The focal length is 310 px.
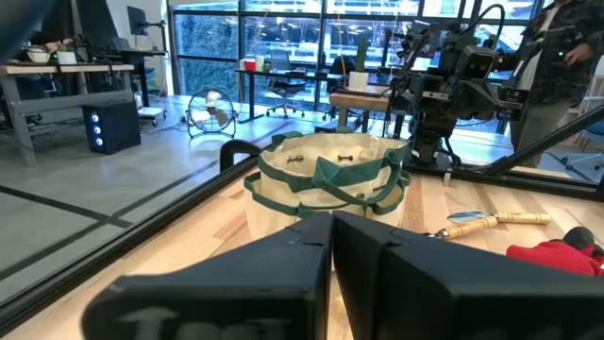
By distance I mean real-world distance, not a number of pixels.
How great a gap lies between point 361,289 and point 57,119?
154.55 inches

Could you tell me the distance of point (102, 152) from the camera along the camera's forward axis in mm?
3101

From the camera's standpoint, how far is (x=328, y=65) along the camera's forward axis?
14.479 feet

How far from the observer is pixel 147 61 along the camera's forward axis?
4.48 m

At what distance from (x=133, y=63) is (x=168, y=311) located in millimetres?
4489

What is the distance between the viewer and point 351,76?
216.6 centimetres

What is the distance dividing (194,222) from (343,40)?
14.362 feet

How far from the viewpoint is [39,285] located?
300 mm

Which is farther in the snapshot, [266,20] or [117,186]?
[266,20]

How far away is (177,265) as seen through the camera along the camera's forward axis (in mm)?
362

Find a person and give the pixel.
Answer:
(566,57)

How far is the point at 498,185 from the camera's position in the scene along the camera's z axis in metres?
0.67

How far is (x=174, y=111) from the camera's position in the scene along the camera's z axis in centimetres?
449.1

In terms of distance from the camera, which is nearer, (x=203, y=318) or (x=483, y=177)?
(x=203, y=318)

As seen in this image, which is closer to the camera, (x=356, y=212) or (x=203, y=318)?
(x=203, y=318)

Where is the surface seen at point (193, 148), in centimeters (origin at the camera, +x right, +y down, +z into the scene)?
(-124.5, -27.4, 345.3)

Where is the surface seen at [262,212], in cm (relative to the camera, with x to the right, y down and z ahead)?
(-4.6, 4.3, 34.0)

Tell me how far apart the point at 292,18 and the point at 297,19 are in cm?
8.8
